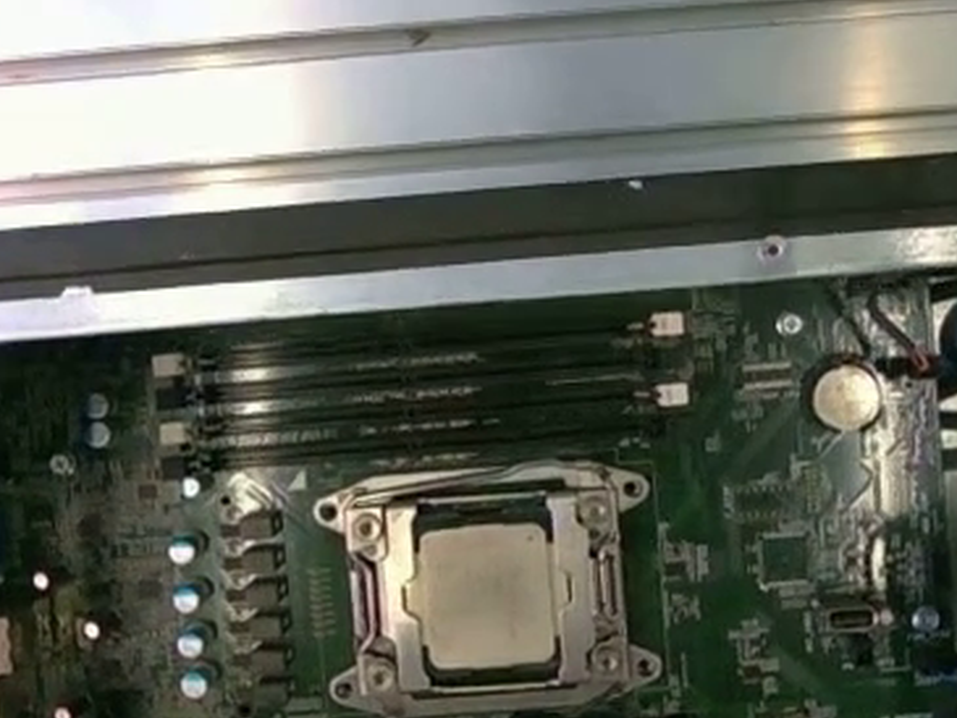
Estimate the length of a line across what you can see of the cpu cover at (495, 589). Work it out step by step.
True size ≈ 8.3 cm
Edges: (351, 601), (623, 579)
Size in the image = √((623 - 351)² + (601 - 579)²) = 273 px
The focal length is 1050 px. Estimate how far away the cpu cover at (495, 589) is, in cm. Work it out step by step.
Depth = focal length · true size / size in the image = 1050 · 8.3 / 273 = 31.9 cm
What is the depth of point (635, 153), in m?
0.35
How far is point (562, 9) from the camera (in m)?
0.34
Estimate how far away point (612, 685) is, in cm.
31.8
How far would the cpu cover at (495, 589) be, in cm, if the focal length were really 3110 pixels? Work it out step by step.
Depth = focal length · true size / size in the image = 3110 · 8.3 / 273 = 94.6 cm
